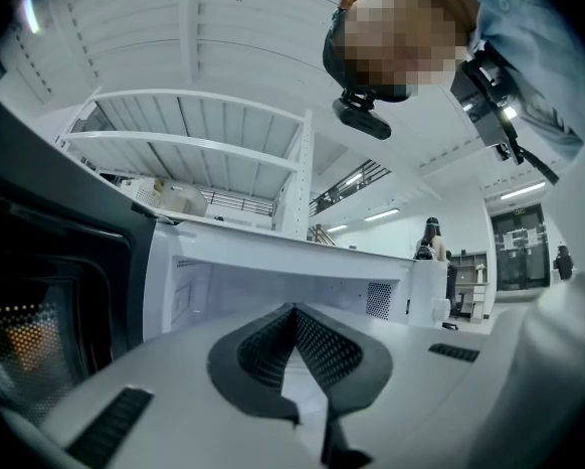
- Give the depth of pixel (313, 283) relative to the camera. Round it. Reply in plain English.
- That's 16 inches.
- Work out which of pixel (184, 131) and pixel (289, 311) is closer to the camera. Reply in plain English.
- Pixel (289, 311), by the look of it.
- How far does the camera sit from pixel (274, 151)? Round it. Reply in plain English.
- Roughly 50 inches.
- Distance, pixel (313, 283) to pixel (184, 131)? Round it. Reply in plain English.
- Close to 62 inches.
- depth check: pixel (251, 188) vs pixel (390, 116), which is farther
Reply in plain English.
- Pixel (390, 116), I'd say.
